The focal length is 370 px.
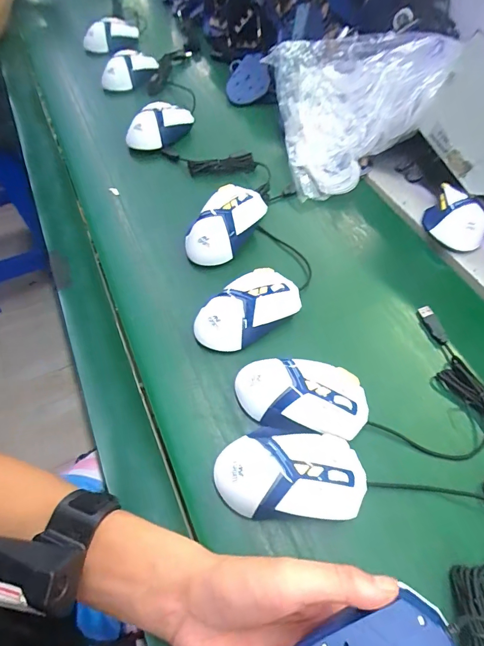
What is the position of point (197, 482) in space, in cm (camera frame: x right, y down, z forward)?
(-3.8, 13.8, 32.1)

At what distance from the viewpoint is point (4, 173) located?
1.303 meters

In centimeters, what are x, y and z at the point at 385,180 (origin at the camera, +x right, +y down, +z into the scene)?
(22.8, -22.6, 58.6)

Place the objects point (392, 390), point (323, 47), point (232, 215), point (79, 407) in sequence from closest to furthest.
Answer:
1. point (392, 390)
2. point (232, 215)
3. point (323, 47)
4. point (79, 407)

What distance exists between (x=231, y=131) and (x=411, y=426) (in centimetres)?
71.4

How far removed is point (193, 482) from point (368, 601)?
0.164 m

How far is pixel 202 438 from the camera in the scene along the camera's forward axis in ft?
1.131

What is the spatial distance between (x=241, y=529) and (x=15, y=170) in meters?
1.408

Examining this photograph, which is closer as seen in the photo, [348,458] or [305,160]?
[348,458]

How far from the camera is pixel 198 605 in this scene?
225 millimetres

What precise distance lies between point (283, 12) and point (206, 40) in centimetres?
26.8

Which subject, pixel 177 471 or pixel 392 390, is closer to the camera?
pixel 177 471

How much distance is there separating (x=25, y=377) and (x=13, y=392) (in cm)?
6.2

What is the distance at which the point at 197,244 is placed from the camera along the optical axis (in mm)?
451

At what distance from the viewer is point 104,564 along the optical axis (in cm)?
25.0

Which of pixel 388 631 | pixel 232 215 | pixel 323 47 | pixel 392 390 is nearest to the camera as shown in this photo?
pixel 388 631

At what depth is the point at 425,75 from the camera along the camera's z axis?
527mm

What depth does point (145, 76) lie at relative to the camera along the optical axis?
2.559ft

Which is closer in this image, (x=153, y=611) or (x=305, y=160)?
(x=153, y=611)

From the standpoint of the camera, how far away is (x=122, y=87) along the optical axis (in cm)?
79.1

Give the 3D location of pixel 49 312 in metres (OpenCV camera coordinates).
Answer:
(-0.699, -0.037, 1.337)

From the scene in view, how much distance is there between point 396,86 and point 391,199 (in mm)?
159

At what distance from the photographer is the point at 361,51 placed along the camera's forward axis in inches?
25.93
